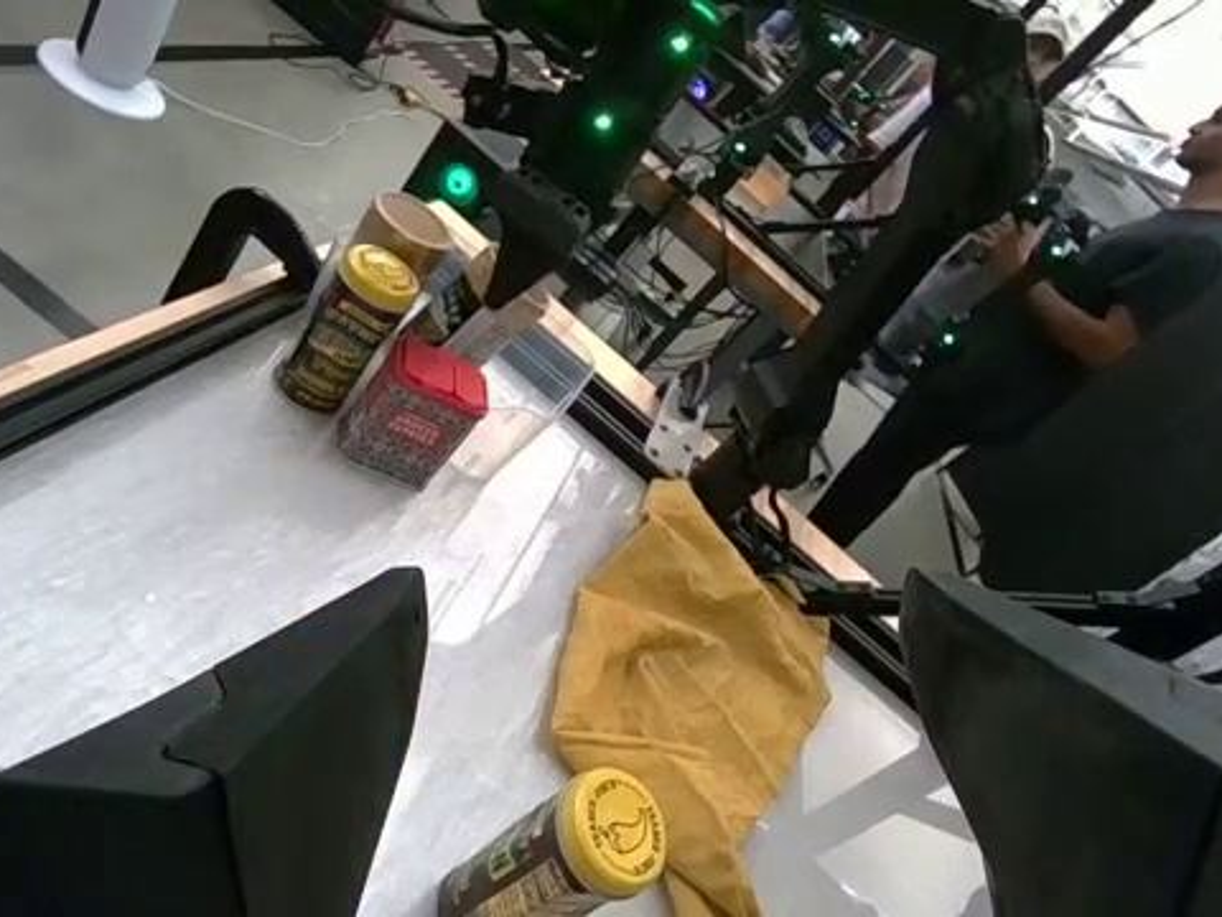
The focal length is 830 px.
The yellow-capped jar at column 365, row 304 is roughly 4 cm across.
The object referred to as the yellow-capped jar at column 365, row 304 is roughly 12 cm long.
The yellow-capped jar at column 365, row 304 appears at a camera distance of 50 cm.
